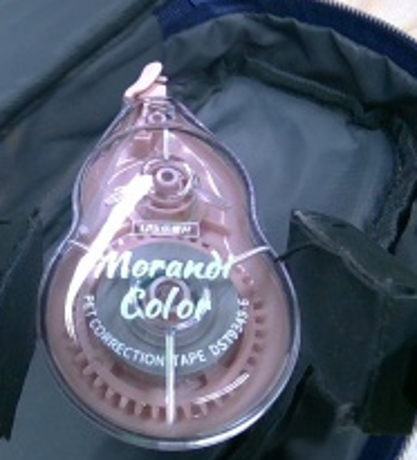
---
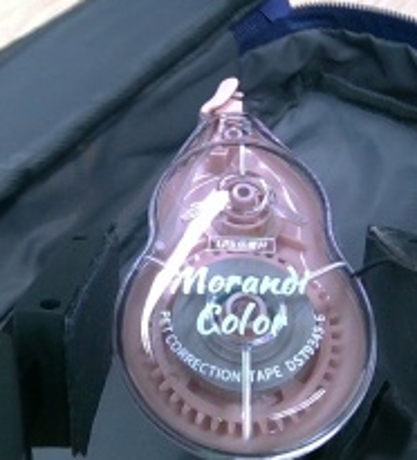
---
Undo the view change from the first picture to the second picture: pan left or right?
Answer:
right
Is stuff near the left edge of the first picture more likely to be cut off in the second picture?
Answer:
no
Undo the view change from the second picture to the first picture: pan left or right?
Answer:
left
